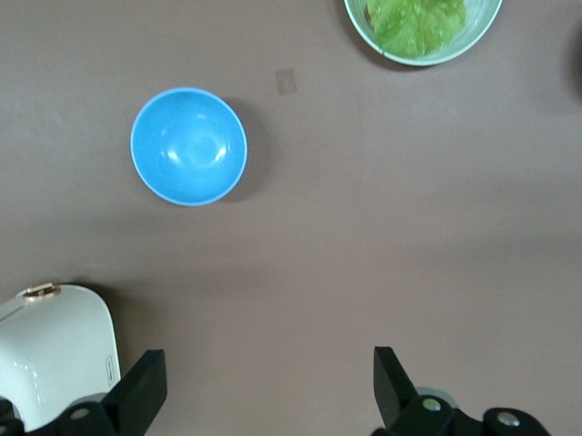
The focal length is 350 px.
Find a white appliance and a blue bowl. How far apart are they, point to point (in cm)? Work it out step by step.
White appliance: pixel (59, 359), depth ≈ 38.7 cm
Blue bowl: pixel (188, 138), depth ≈ 45.4 cm
Offset in the image plane ≈ 28.8 cm
Depth offset = 45.4 − 38.7 = 6.7 cm
Distance = √(offset in the image plane² + depth offset²) = √(28.8² + 6.7²) = 29.6 cm
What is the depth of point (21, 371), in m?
0.351
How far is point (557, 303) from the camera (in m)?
0.526
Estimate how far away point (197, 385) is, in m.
0.532
